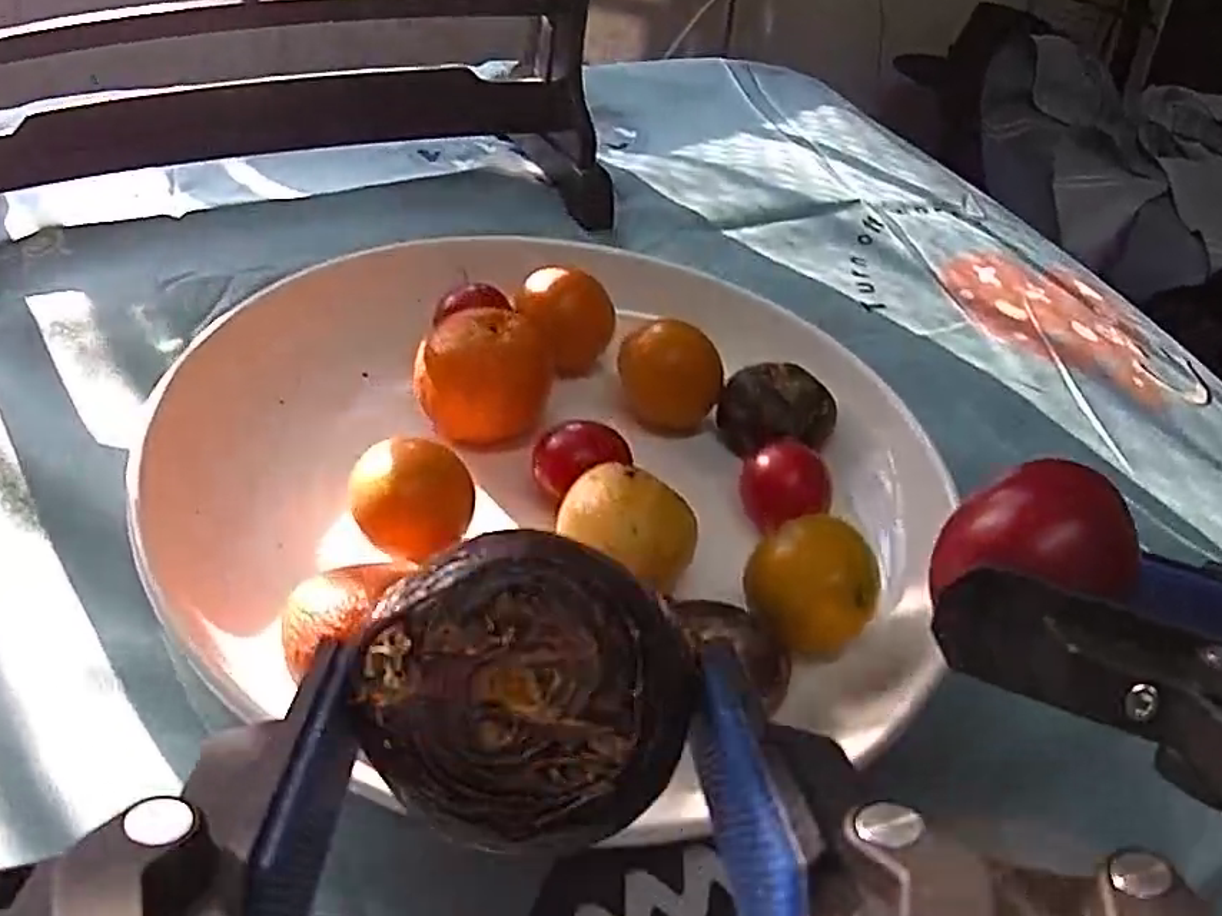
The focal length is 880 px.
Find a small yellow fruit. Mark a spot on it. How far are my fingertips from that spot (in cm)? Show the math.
Where the fingertips would meet: pixel (519, 661), depth ≈ 13.1 cm
Small yellow fruit: pixel (620, 508), depth ≈ 23.6 cm
Forward = object depth − fingertip depth = 23.6 − 13.1 = 10.5 cm
Right of the fingertips ≈ 2.7 cm
Down from the fingertips ≈ -1.4 cm
Straight-line distance = √(forward² + right² + down²) = √(10.5² + 2.7² + (-1.4)²) = 10.9 cm
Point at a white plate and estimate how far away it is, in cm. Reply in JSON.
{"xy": [271, 405], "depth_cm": 29.7}
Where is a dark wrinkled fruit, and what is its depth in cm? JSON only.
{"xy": [771, 398], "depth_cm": 30.1}
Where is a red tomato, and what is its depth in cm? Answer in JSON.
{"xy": [1058, 521], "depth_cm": 12.4}
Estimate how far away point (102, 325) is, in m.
0.331
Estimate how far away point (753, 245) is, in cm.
44.0
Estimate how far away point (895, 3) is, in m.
1.165
